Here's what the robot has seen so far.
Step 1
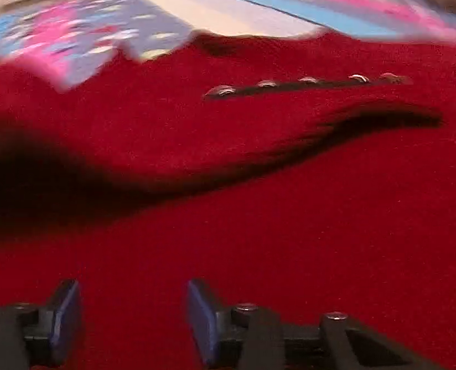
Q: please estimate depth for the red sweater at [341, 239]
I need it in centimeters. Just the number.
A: 18.8
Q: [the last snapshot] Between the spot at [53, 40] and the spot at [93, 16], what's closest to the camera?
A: spot at [53, 40]
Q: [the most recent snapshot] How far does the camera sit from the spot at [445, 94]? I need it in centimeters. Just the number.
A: 32.6
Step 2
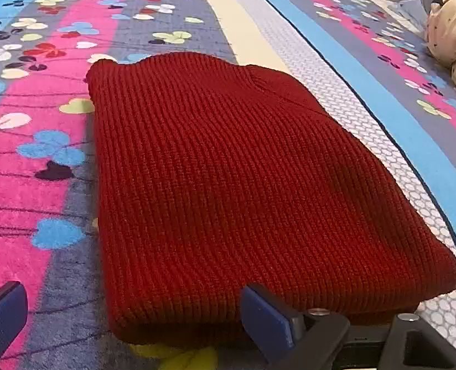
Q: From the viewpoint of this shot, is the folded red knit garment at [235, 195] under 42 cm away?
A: Yes
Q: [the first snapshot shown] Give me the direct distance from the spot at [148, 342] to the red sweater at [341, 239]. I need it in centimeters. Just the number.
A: 10.0
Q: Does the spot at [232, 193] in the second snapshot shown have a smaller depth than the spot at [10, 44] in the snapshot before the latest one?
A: Yes
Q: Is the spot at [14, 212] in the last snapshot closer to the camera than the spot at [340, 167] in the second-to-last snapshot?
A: No
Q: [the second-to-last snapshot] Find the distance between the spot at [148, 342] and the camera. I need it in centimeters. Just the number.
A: 13.8
